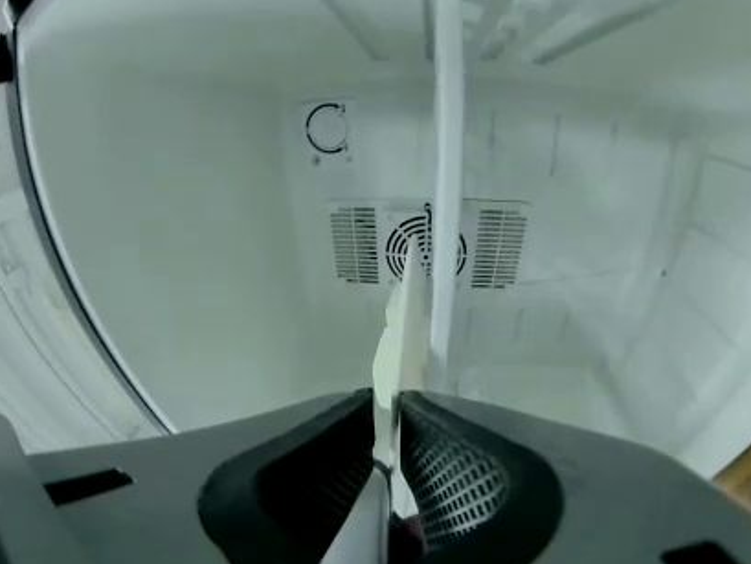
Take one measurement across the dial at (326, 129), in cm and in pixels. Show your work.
Real size ≈ 5.0 cm
Opposite edges: (326, 103), (326, 153)
Apparent size = 153 - 103 = 50 px
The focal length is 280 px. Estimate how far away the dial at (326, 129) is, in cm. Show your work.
Distance from the camera = focal length * real size / apparent size = 280 * 5.0 / 50 = 28.0 cm
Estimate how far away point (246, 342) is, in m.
0.261
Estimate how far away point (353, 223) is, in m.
0.303
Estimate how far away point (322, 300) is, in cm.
34.9
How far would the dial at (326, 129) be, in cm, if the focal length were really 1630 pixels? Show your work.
Distance from the camera = focal length * real size / apparent size = 1630 * 5.0 / 50 = 163.0 cm
